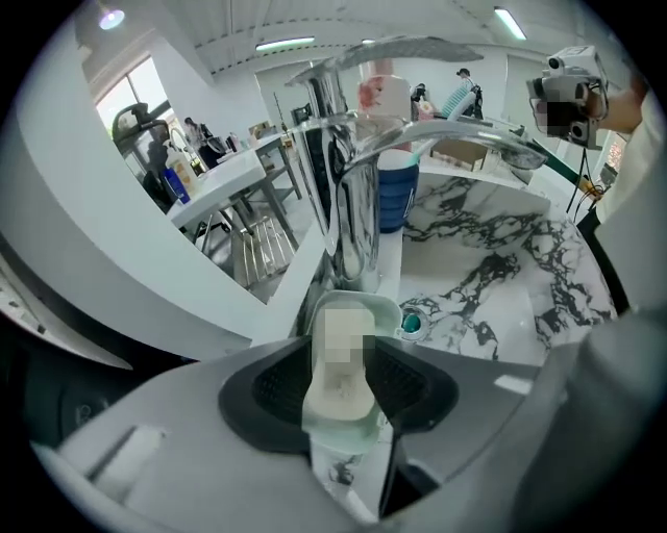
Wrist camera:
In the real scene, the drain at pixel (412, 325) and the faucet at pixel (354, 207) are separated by 24.5 cm, point to point.
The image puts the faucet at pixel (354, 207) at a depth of 9.1 cm.
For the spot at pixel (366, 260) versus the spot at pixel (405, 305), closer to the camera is the spot at pixel (366, 260).
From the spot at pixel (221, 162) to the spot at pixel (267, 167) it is 189.0 cm.
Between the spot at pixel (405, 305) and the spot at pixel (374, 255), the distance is 19.4 cm.
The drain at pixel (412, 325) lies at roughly 24.9 cm from the camera.
